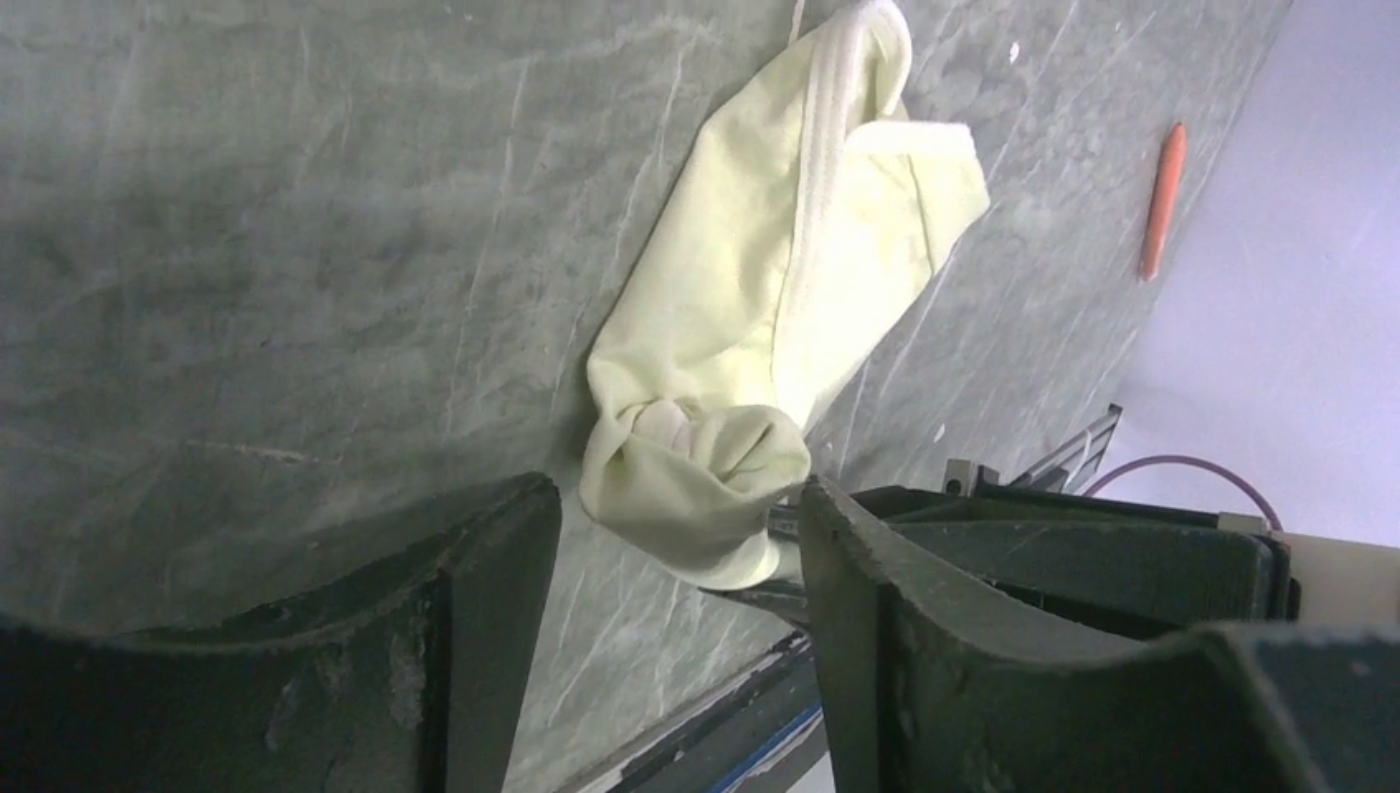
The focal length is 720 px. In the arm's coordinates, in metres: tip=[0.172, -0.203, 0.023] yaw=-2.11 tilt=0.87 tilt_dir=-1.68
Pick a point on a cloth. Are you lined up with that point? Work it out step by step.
Cloth: pixel (829, 199)
Where the gripper would land, going straight down: (668, 484)
Gap right in the picture ≈ 0.051 m
Gap up in the picture ≈ 0.049 m
Picture right, in the arm's axes = (cos(yaw), sin(yaw)) = (cos(-2.11), sin(-2.11)) = (-0.513, -0.858)
Picture up, in the arm's axes = (-sin(yaw), cos(yaw)) = (0.858, -0.513)
Move = gap right * picture right + gap up * picture up = 0.051 * (-0.513, -0.858) + 0.049 * (0.858, -0.513) = (0.016, -0.069) m
Target = tip + move = (0.172, -0.203) + (0.016, -0.069) = (0.188, -0.272) m
Length of the move = sqrt(0.016^2 + (-0.069)^2) = 0.071 m
Lined up (within 0.02 m)? 0.071 >= 0.02, so no
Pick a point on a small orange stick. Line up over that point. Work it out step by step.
Small orange stick: pixel (1174, 147)
Where the gripper would land, going straight down: (668, 484)
Gap right in the picture ≈ 0.425 m
Gap up in the picture ≈ 0.000 m
Picture right, in the arm's axes = (cos(yaw), sin(yaw)) = (cos(-2.11), sin(-2.11)) = (-0.513, -0.858)
Picture up, in the arm's axes = (-sin(yaw), cos(yaw)) = (0.858, -0.513)
Move = gap right * picture right + gap up * picture up = 0.425 * (-0.513, -0.858) + 0.000 * (0.858, -0.513) = (-0.218, -0.365) m
Target = tip + move = (0.172, -0.203) + (-0.218, -0.365) = (-0.046, -0.568) m
Length of the move = sqrt((-0.218)^2 + (-0.365)^2) = 0.425 m
Lined up already (within 0.02 m)? 0.425 >= 0.02, so no
